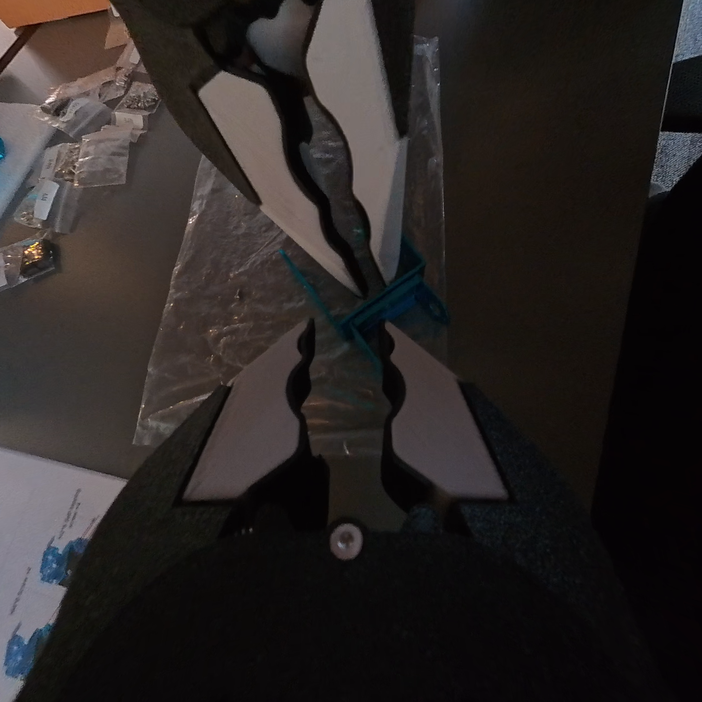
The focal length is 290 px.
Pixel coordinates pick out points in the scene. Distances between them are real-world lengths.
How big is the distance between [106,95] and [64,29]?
0.473ft

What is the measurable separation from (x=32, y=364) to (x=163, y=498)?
22.1 cm

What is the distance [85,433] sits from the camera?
176mm

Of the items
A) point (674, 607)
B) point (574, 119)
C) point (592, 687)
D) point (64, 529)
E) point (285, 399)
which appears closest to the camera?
point (592, 687)

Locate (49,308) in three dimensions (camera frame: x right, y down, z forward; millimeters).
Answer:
(-213, -30, 208)

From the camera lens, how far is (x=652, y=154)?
16.9cm

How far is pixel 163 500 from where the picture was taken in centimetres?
6.1

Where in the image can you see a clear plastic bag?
[227, 323]

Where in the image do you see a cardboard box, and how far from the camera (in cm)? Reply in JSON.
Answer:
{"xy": [57, 15], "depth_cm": 30.9}

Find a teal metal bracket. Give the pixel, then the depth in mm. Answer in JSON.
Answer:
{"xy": [383, 308], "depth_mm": 147}

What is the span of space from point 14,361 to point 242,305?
164 millimetres

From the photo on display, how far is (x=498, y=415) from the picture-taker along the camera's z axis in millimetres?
83

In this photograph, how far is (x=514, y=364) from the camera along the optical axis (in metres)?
0.150

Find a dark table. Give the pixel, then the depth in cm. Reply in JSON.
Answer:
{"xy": [95, 323], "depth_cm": 19.8}

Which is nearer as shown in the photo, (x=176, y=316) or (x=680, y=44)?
(x=176, y=316)

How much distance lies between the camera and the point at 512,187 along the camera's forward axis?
0.583 ft

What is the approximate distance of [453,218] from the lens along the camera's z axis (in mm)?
178

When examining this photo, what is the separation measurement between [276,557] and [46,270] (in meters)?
0.284

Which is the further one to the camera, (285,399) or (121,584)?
(285,399)

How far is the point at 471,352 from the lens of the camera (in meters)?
0.155

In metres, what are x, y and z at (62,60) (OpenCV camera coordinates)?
(-0.286, -0.288, 0.292)

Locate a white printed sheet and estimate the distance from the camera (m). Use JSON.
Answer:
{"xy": [45, 532], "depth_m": 0.163}
